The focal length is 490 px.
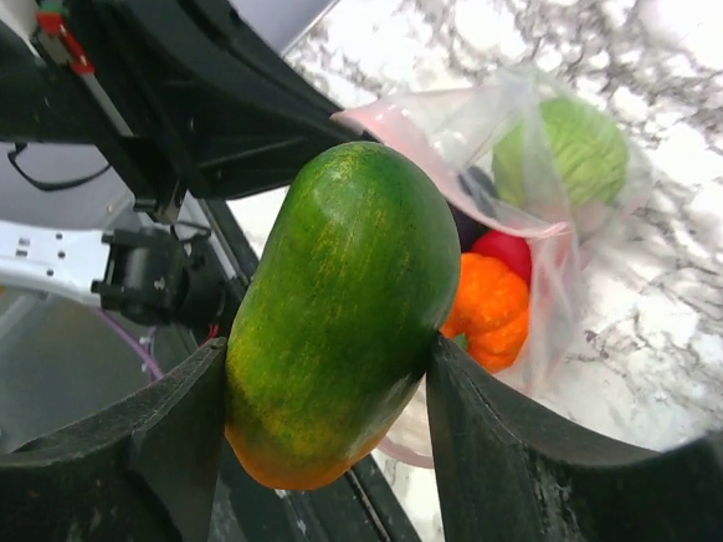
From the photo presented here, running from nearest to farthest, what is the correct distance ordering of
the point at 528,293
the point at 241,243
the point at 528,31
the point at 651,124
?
the point at 528,293 → the point at 651,124 → the point at 528,31 → the point at 241,243

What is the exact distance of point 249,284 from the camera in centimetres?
56.0

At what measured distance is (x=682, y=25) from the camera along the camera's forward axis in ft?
1.384

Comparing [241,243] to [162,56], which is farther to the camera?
[241,243]

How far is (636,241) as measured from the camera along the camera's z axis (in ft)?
1.265

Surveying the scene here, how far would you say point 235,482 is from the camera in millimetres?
484

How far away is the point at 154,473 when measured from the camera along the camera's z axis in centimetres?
7.4

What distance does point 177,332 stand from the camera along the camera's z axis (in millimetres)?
584

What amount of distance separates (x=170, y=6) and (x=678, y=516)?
183 mm

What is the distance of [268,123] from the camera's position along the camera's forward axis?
0.196 metres

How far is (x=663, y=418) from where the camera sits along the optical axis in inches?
13.44

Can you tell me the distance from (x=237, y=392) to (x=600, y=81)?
0.449m

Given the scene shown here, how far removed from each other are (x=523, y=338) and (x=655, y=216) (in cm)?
17.5

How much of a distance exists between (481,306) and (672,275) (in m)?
0.175

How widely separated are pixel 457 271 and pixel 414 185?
27mm

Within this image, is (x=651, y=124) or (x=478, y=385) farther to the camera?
(x=651, y=124)

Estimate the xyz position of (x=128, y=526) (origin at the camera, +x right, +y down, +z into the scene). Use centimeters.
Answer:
(-3.2, 3.5, 6.6)

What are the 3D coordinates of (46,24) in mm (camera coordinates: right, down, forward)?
(-90, -71, 139)

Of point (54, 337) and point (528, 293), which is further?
point (54, 337)

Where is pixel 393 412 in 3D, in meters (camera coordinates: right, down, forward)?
(0.009, 0.040, 0.135)

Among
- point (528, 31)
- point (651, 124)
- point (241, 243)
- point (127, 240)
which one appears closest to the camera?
point (651, 124)

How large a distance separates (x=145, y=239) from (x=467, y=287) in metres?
0.309

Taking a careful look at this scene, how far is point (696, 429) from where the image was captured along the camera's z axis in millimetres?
331
